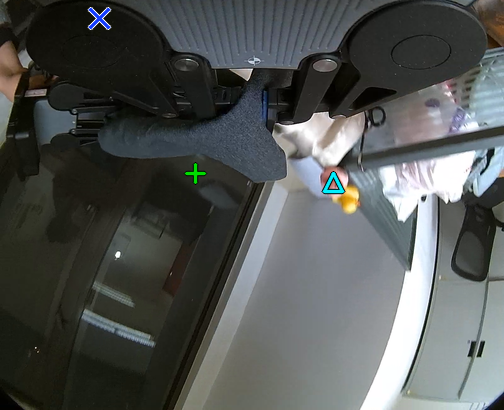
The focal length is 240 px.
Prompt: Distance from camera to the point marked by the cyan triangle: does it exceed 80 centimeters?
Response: Nope

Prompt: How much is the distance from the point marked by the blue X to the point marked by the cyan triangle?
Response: Approximately 34 centimeters

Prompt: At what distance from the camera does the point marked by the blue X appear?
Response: Approximately 3 centimeters

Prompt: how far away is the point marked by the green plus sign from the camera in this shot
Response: Approximately 136 centimeters

